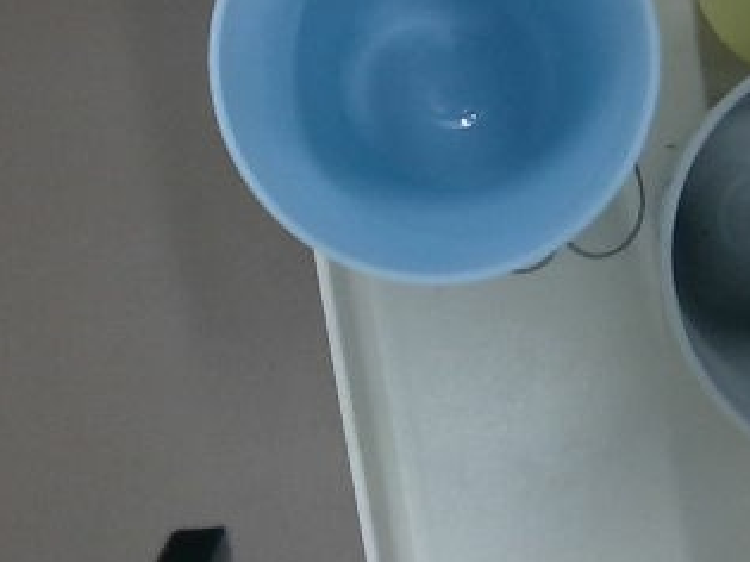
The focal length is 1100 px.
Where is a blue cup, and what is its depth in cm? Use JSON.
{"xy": [434, 55], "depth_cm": 26.3}
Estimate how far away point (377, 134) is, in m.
0.261
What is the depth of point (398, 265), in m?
0.184
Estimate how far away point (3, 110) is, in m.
0.271
